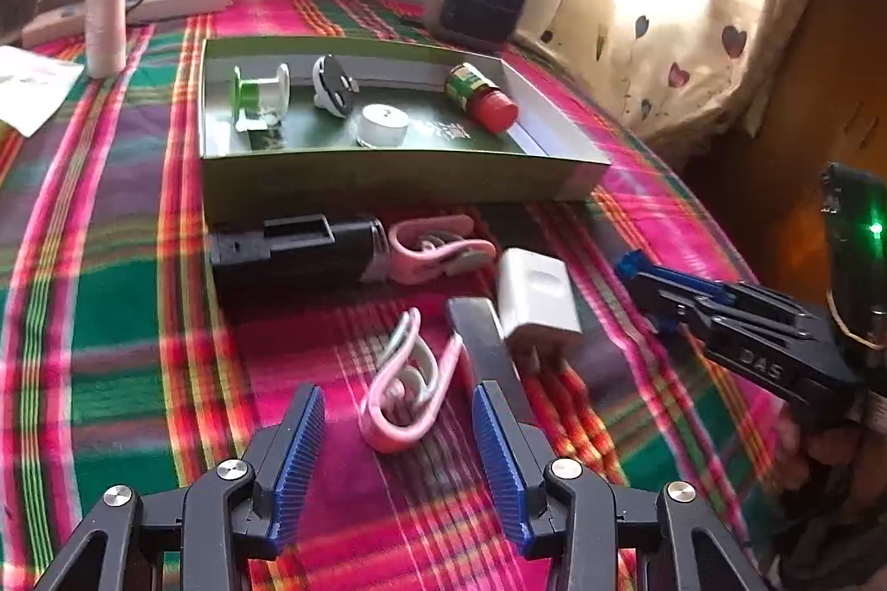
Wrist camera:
Planning a pinch grasp on the pink clip at (428, 249): how wide is it?
Options: 5.0 centimetres | 2.6 centimetres
2.6 centimetres

